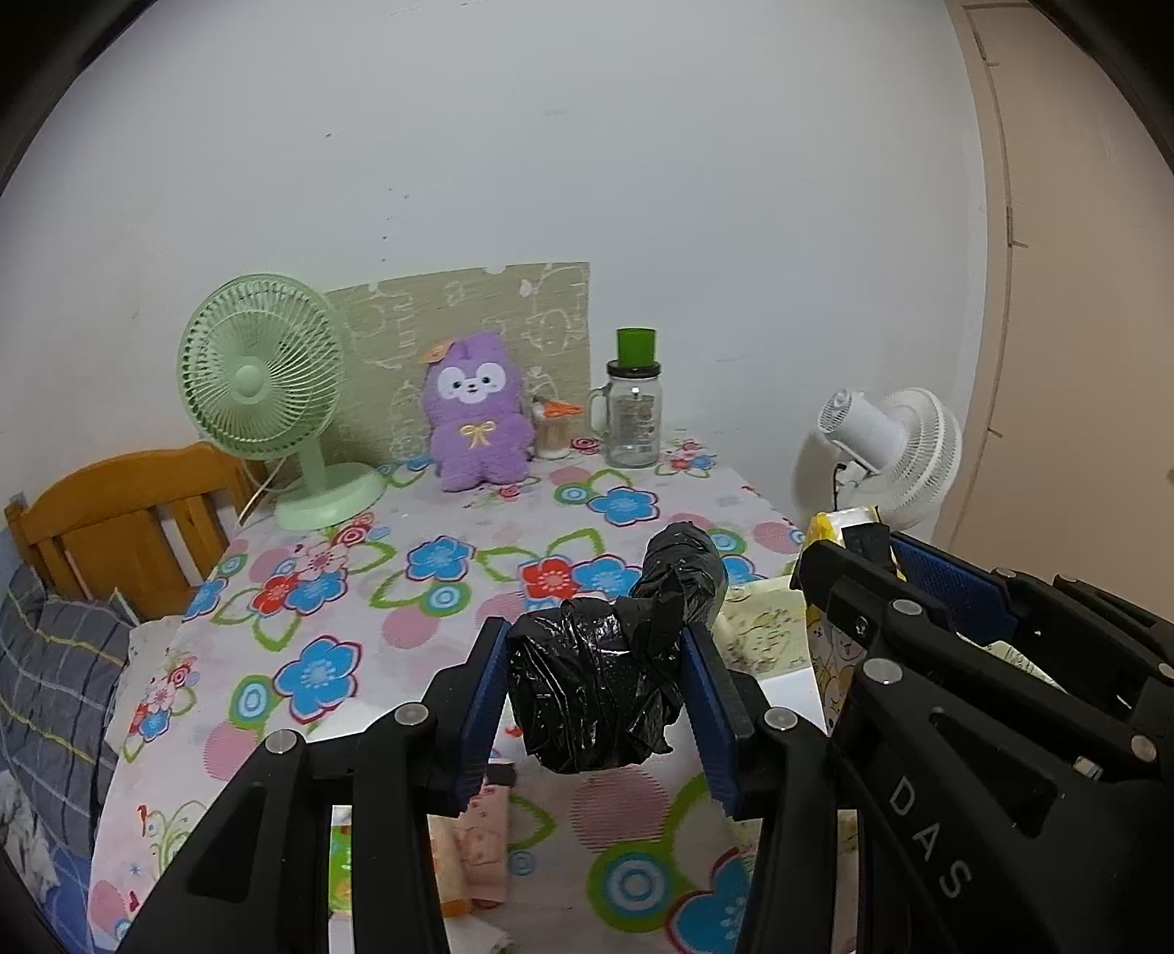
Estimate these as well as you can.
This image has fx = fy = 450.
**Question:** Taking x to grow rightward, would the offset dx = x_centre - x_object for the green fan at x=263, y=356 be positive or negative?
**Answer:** positive

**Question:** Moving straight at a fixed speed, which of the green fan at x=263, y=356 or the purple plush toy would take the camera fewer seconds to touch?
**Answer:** the green fan

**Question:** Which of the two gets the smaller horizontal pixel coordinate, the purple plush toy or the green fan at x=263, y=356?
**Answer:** the green fan

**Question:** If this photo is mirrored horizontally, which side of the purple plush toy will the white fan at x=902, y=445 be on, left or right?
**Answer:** left

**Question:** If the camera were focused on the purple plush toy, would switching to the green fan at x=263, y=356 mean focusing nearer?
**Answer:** yes

